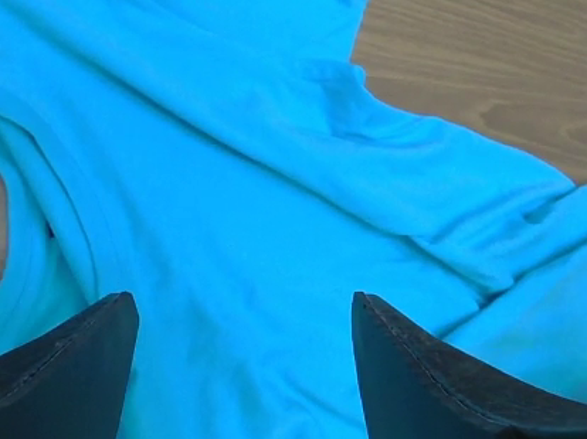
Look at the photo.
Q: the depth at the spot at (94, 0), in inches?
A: The depth is 12.0 in.
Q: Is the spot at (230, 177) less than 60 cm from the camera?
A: yes
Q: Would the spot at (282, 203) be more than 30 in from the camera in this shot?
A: no
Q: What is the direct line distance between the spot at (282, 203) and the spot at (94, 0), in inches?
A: It's about 6.2 in.
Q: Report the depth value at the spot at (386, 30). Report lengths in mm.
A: Maybe 413 mm.
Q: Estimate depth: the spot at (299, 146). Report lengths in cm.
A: Depth: 35.6 cm.
